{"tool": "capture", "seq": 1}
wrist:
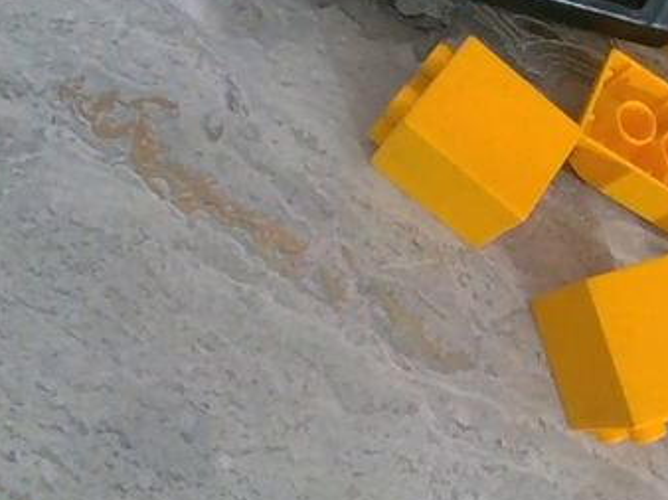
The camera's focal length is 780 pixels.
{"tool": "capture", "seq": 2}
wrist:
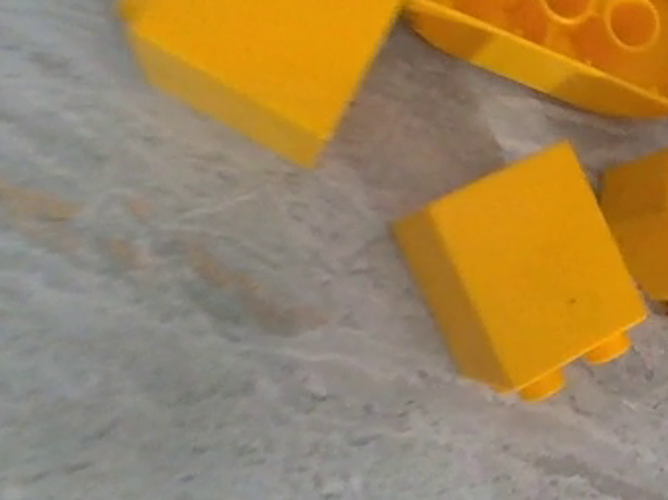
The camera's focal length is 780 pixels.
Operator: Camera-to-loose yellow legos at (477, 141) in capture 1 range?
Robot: about 7.3 in
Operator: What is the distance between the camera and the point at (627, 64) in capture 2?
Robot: about 6.3 in
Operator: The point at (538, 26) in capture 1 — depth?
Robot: about 9.3 in
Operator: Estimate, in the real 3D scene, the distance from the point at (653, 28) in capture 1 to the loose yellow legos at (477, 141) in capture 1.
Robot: about 2.6 in
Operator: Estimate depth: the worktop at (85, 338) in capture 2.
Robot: about 6.3 in
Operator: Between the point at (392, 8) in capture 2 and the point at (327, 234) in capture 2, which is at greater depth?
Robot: the point at (327, 234) in capture 2
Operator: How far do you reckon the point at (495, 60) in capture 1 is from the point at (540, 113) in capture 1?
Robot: about 0.7 in
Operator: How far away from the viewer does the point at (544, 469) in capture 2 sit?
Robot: about 6.7 in
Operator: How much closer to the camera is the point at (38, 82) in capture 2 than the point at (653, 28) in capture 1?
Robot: 1.7 in
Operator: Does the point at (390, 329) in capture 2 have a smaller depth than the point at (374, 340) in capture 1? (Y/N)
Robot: Y
